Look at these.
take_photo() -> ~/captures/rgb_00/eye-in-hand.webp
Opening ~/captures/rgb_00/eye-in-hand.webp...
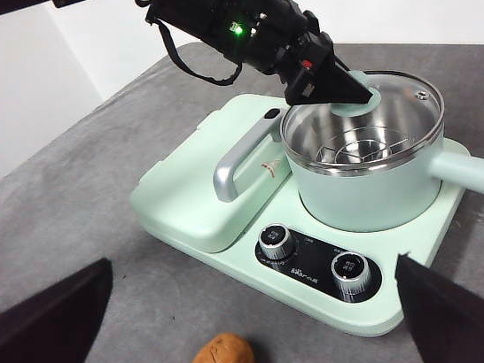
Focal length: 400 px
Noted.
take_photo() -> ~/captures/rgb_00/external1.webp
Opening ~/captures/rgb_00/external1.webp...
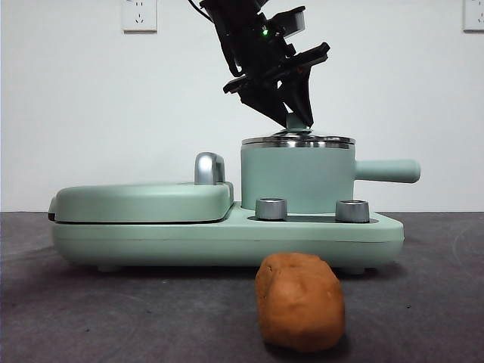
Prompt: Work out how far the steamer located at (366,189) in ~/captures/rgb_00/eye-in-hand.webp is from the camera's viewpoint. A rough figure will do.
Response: About 361 mm

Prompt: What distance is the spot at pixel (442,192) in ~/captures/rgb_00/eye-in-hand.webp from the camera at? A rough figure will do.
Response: About 408 mm

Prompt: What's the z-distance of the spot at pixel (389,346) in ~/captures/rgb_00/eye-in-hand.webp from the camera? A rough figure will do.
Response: About 372 mm

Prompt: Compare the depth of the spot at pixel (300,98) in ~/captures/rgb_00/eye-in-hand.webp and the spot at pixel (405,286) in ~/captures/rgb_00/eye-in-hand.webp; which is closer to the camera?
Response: The spot at pixel (405,286) in ~/captures/rgb_00/eye-in-hand.webp

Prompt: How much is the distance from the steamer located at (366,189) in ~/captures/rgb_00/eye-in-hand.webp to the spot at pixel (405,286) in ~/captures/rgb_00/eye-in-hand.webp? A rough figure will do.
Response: About 258 mm

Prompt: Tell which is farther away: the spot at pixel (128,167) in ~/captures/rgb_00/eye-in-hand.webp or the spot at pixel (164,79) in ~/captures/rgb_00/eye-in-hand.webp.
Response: The spot at pixel (164,79) in ~/captures/rgb_00/eye-in-hand.webp

